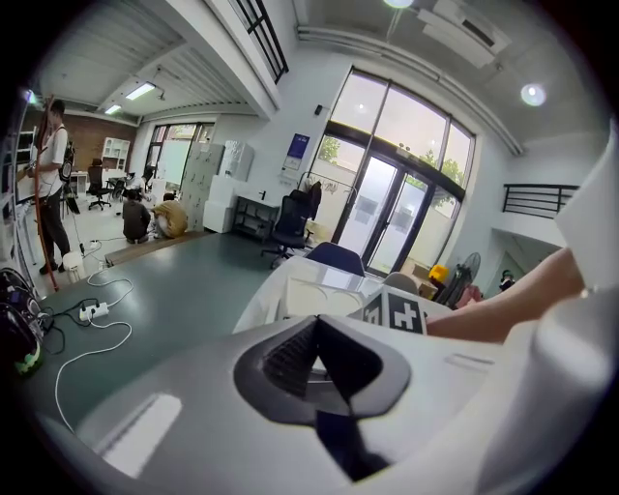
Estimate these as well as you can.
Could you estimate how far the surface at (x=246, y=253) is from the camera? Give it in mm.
2057 mm.
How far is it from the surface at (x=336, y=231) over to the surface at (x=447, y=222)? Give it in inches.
Just about 102.9 in.
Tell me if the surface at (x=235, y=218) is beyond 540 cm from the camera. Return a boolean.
false
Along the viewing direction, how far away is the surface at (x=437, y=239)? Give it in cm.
Looks like 269.0 cm.
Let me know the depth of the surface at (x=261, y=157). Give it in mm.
2427 mm or so.
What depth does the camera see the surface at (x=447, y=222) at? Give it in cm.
The surface at (x=447, y=222) sits about 258.4 cm away.
